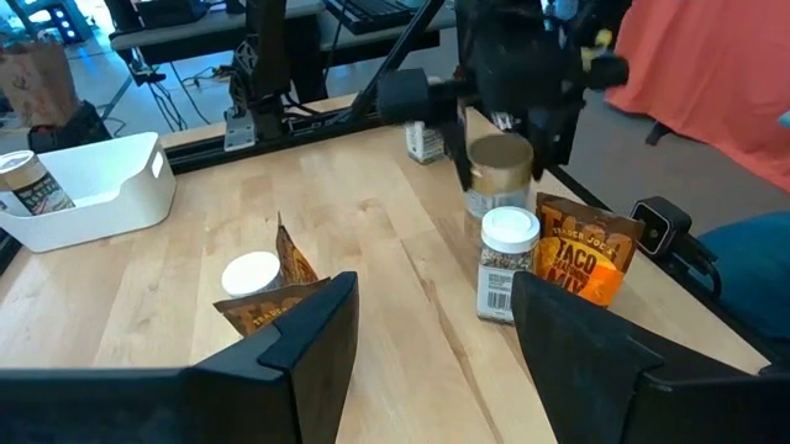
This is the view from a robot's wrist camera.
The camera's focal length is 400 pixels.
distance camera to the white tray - 50.3cm
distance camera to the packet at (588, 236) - 30.3cm
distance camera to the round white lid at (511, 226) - 31.1cm
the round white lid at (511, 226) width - 4.3cm
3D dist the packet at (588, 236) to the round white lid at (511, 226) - 5.7cm
